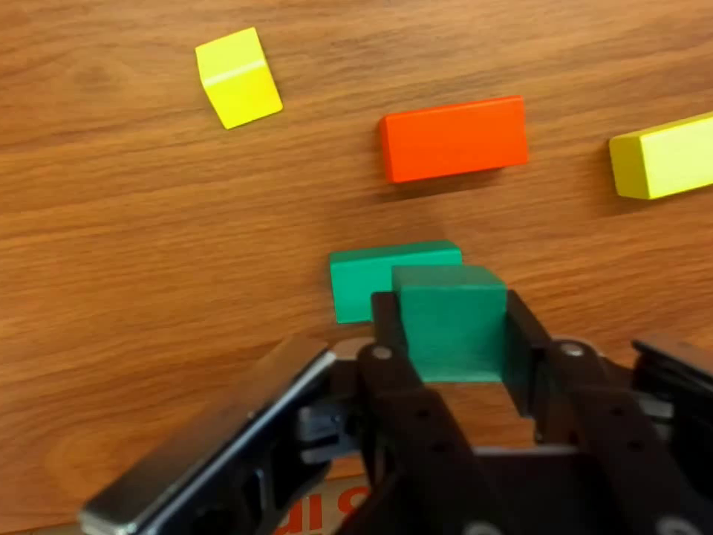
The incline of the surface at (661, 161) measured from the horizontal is 2 degrees.
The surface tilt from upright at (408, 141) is 88 degrees.
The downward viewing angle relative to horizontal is 80 degrees.
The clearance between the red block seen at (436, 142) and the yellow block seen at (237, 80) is 0.049 m.
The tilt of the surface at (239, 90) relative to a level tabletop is 46 degrees.
